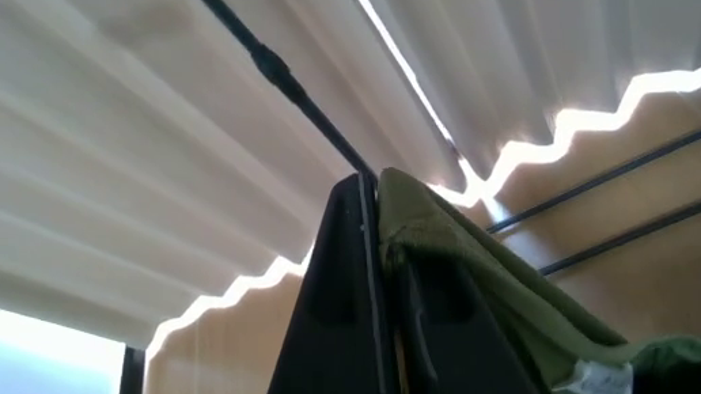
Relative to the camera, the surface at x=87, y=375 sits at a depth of 152.1 centimetres.
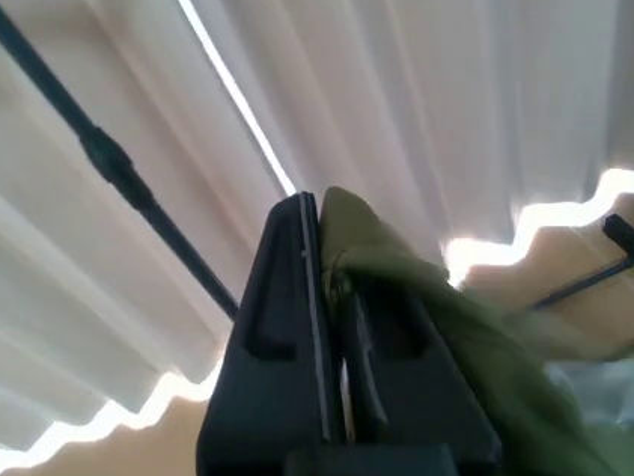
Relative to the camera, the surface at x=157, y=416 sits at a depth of 130.4 centimetres.
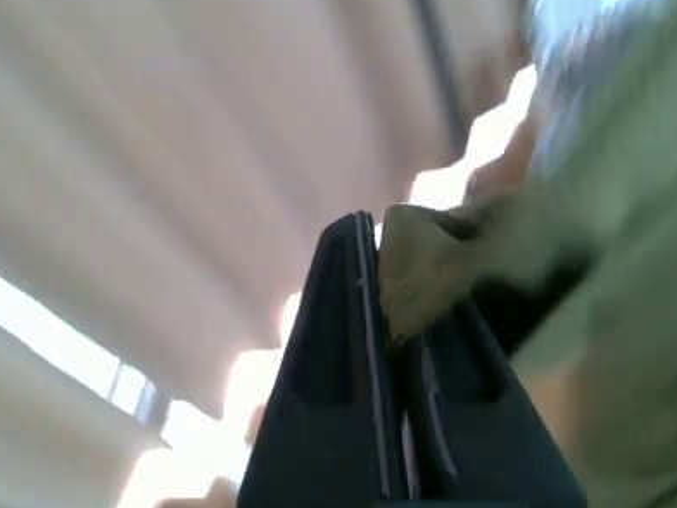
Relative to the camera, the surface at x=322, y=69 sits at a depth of 95.0 centimetres.
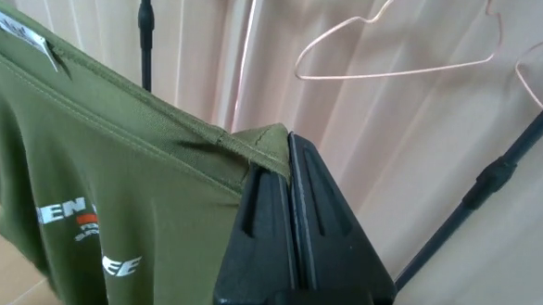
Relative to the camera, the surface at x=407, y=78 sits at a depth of 70.3 centimetres.
